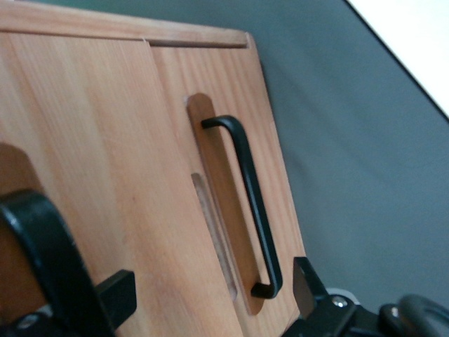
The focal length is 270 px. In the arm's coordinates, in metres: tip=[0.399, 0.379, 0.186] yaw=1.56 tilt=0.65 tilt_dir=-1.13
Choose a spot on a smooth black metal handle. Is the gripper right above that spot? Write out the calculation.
Smooth black metal handle: at (261, 291)
Going straight down, the gripper lands at: (319, 156)
Gap right in the picture ≈ -0.003 m
Gap up in the picture ≈ -0.092 m
Picture right, in the arm's axes = (cos(yaw), sin(yaw)) = (cos(1.56), sin(1.56)) = (0.011, 1.000)
Picture up, in the arm's axes = (-sin(yaw), cos(yaw)) = (-1.000, 0.011)
Move = gap right · picture right + gap up · picture up = -0.003 · (0.011, 1.000) + (-0.092) · (-1.000, 0.011) = (0.092, -0.004) m
New position = tip + move = (0.399, 0.379) + (0.092, -0.004) = (0.491, 0.375) m
Distance to move = √(0.092² + (-0.004)²) = 0.092 m
Lined up (within 0.02 m)? 0.092 ≥ 0.02, so no
